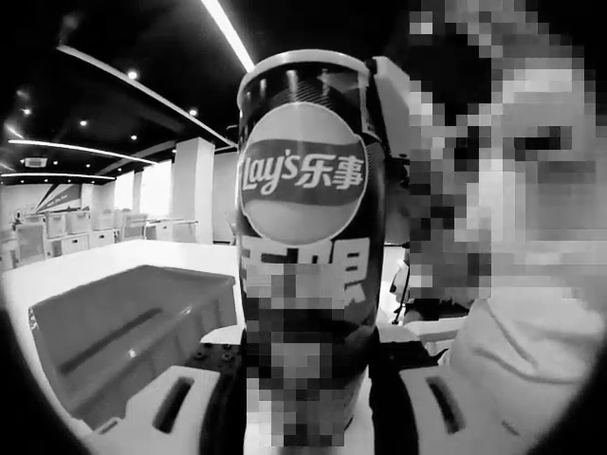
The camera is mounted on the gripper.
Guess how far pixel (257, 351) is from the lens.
I'd estimate 0.07 m.
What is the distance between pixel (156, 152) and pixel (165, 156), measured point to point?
Roughly 0.34 m.
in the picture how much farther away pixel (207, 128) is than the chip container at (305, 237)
Close to 3.28 m.
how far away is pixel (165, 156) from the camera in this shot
4.14 m.
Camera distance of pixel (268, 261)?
I'd say 0.06 m.
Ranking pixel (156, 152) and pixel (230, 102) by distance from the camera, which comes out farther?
Pixel (156, 152).
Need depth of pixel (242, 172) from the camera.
I'd estimate 0.06 m.
